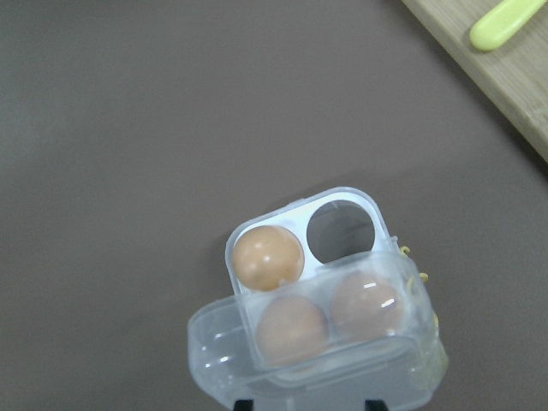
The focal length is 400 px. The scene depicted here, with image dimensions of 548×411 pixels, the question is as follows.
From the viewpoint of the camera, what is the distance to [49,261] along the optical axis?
33.4cm

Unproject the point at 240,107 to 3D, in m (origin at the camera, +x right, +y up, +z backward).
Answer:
(-0.028, 0.077, -0.316)

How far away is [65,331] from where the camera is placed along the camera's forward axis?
31.7 cm

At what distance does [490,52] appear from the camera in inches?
10.11

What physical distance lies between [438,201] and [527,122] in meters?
0.071

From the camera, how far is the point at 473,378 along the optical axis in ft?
0.784

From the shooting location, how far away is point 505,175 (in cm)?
25.6

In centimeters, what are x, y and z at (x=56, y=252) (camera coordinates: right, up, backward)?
(-18.5, -4.1, -33.4)

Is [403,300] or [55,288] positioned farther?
[55,288]

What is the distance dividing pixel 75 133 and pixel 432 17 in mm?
305

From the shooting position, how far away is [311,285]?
0.755ft

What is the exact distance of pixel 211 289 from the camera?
0.958 ft

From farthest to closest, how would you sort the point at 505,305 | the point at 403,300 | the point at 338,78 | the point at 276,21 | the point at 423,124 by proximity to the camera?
the point at 276,21
the point at 338,78
the point at 423,124
the point at 505,305
the point at 403,300

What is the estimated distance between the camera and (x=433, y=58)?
0.284 meters

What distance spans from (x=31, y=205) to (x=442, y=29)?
361 mm

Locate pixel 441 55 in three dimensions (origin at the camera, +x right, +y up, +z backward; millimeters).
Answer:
(119, 106, -283)

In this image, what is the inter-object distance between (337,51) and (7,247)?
32.7 cm

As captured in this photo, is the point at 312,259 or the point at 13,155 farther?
the point at 13,155

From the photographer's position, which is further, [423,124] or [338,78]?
[338,78]

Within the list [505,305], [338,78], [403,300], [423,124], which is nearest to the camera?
[403,300]

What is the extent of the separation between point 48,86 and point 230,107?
0.190 m

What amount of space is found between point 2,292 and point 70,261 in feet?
0.239

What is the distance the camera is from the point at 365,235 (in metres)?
0.250
